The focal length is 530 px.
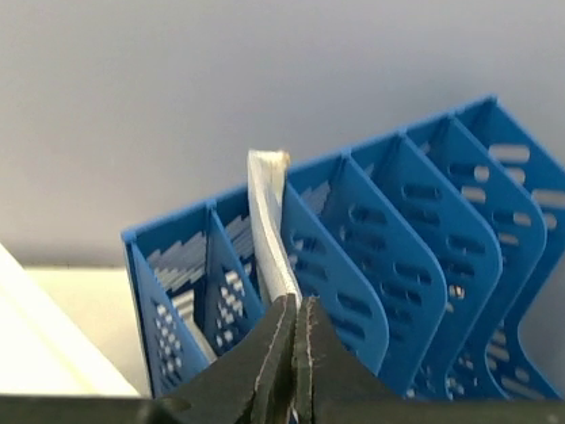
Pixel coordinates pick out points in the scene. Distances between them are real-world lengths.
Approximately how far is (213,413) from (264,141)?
436 mm

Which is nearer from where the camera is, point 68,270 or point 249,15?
point 249,15

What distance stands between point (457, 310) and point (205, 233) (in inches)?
8.09

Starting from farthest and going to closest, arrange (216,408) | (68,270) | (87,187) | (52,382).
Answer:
(68,270) → (87,187) → (52,382) → (216,408)

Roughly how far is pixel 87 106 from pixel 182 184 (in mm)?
122

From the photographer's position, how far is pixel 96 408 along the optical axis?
36mm

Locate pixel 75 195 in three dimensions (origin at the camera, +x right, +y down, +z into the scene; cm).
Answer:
(-20.5, -1.5, 54.3)

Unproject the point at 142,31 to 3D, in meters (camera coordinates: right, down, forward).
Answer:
(-0.101, -0.130, 0.402)

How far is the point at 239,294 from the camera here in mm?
328

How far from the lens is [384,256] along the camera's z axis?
14.66 inches

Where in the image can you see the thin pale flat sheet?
(270, 224)

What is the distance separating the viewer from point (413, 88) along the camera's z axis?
451mm

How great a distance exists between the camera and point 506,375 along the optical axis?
1.729ft

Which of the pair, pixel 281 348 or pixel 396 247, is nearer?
pixel 281 348

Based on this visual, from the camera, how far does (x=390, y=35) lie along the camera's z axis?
41.0 cm

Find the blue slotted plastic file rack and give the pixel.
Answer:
(430, 243)

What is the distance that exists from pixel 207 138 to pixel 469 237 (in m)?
0.249

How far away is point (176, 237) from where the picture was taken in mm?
330

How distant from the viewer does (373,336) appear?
0.328 meters
